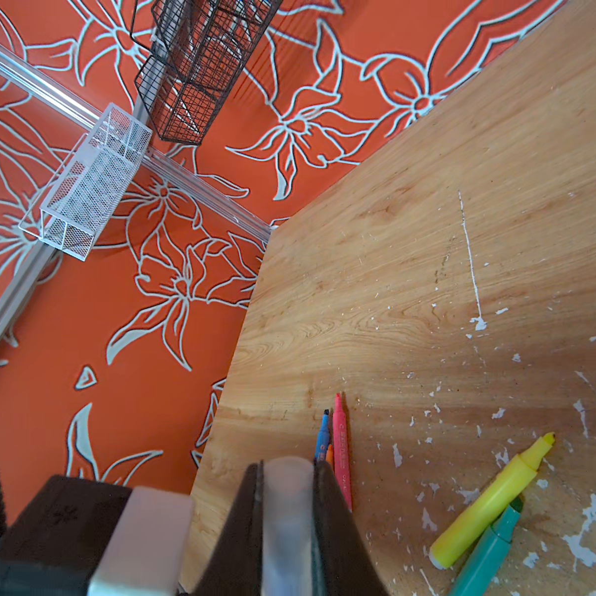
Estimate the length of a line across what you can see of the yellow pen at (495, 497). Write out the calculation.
Real size ~ 12.3 cm
Edges: (433, 564), (554, 435)
Size in pixels = sqrt((554 - 433)**2 + (564 - 435)**2) = 177 px
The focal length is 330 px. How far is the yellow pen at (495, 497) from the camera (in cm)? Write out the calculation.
Distance from the camera = focal length * real size / size in pixels = 330 * 12.3 / 177 = 22.9 cm
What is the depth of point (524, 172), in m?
0.338
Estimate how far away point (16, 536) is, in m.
0.084
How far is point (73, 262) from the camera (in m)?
0.674
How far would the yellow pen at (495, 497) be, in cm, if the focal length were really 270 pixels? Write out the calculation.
Distance from the camera = focal length * real size / size in pixels = 270 * 12.3 / 177 = 18.8 cm
